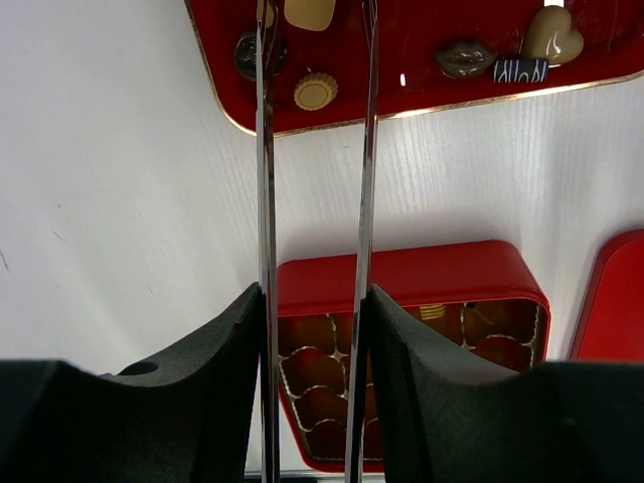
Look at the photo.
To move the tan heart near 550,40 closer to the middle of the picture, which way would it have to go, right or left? Left
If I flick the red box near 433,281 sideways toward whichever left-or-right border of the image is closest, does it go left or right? Right
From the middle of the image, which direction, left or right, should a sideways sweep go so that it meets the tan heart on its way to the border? Right
